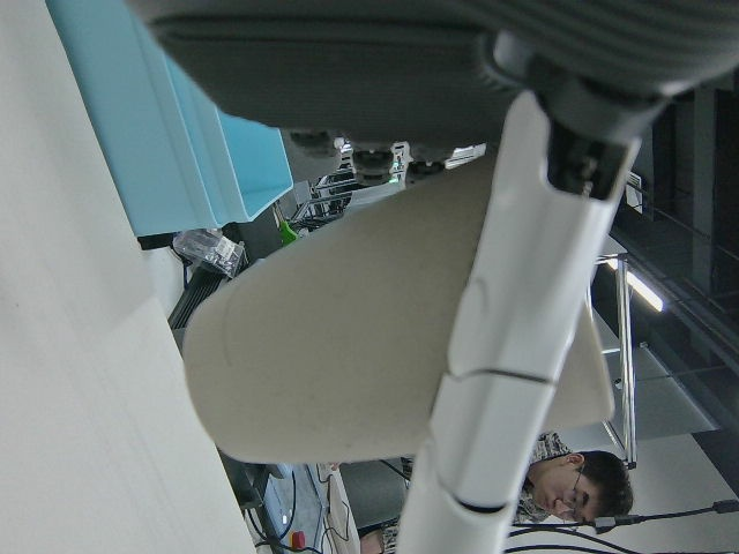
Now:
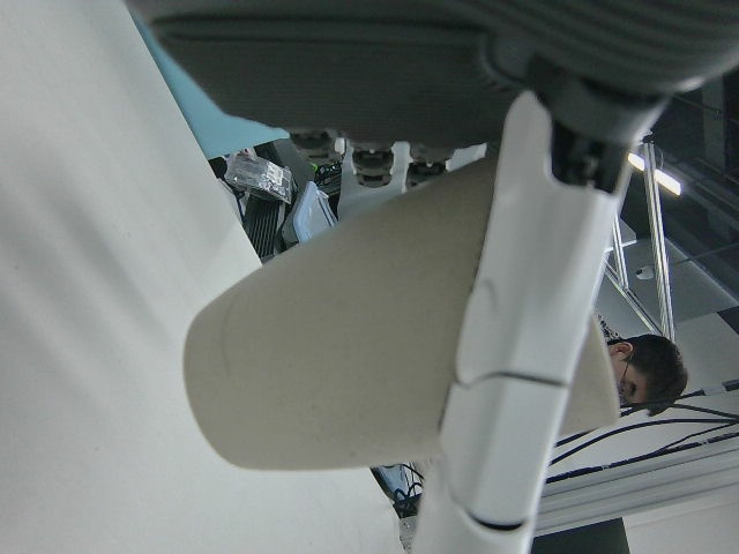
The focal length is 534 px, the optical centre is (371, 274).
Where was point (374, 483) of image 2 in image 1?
out of view
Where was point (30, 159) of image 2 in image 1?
out of view
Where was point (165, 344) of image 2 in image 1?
[29, 409]
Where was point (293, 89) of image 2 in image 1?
on the gripper
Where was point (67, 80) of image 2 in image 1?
out of view
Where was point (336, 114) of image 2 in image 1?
on the gripper
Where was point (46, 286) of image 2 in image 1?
out of view
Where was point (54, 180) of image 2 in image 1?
out of view
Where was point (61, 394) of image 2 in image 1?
out of view
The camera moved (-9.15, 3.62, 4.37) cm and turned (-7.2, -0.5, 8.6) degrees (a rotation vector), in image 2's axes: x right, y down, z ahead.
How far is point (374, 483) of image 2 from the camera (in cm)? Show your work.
In image 1: out of view, so can't triangulate
Depth ≈ 69.2 cm
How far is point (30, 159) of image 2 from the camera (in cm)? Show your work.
In image 1: out of view, so can't triangulate
Depth ≈ 27.7 cm
